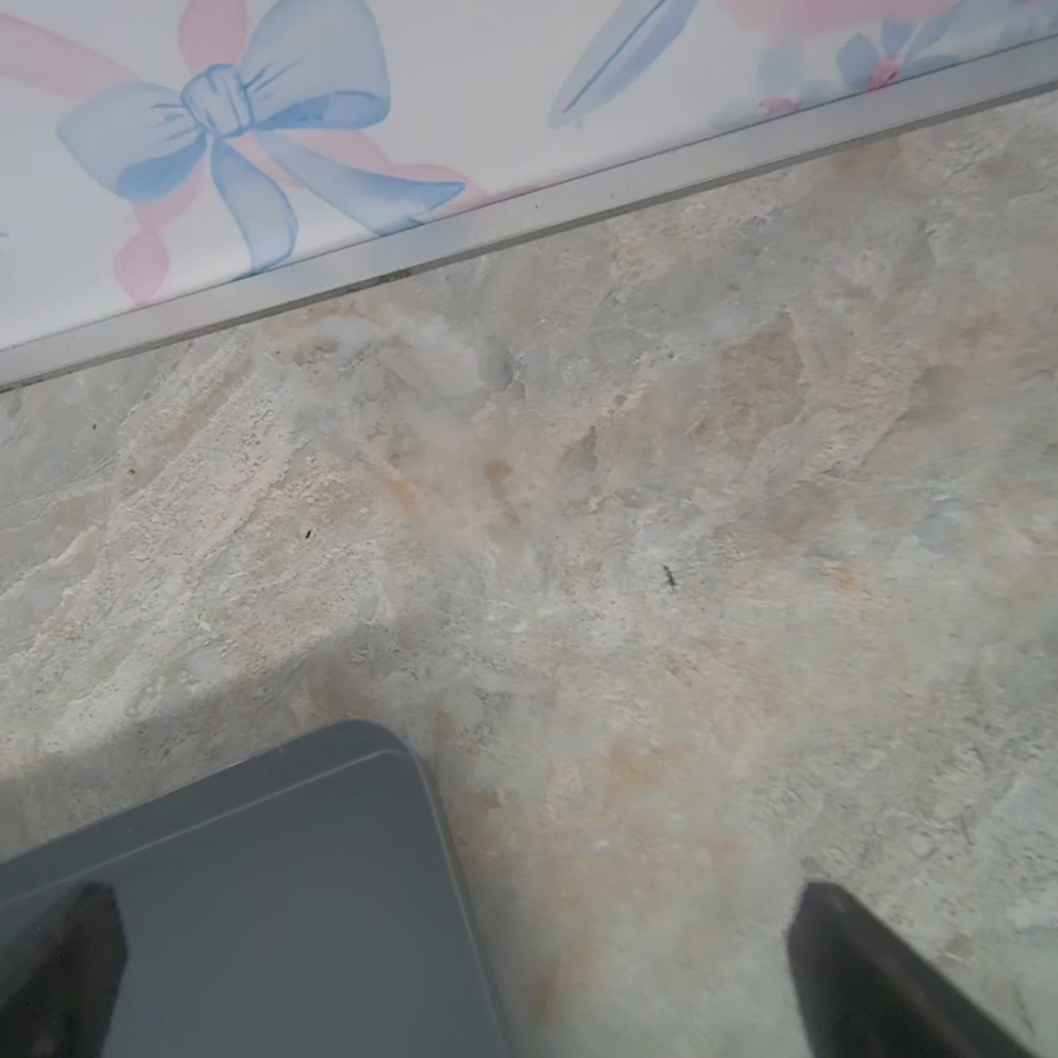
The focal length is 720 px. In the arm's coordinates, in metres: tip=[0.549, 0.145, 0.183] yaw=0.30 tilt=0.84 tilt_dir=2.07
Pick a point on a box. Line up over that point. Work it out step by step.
Box: at (281, 925)
Where the gripper would land: (573, 848)
Error right in the picture: about -0.105 m
Error up in the picture: about -0.025 m
Picture right, in the arm's axes = (cos(yaw), sin(yaw)) = (cos(0.30), sin(0.30)) = (0.955, 0.296)
Picture up, in the arm's axes = (-sin(yaw), cos(yaw)) = (-0.296, 0.955)
Move = error right * picture right + error up * picture up = -0.105 * (0.955, 0.296) + (-0.025) * (-0.296, 0.955) = (-0.093, -0.055) m
Goal = tip + move = (0.549, 0.145) + (-0.093, -0.055) = (0.456, 0.090) m
Length of the move = sqrt((-0.093)^2 + (-0.055)^2) = 0.108 m
Lined up before moving (within 0.02 m)? 0.108 >= 0.02, so no
